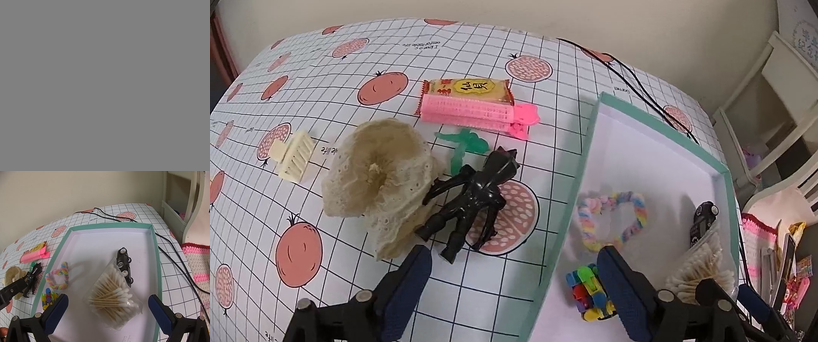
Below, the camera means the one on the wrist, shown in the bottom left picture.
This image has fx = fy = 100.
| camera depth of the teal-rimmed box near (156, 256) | 6 in. |
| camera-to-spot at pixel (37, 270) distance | 9 in. |
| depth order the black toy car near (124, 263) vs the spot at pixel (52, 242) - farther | The spot at pixel (52, 242). |
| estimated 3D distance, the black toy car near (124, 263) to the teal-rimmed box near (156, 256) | 3 in. |
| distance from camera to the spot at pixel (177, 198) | 12 in. |
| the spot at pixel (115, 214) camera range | 13 in. |
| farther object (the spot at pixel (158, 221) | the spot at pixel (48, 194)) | The spot at pixel (48, 194). |
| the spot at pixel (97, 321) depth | 5 in. |
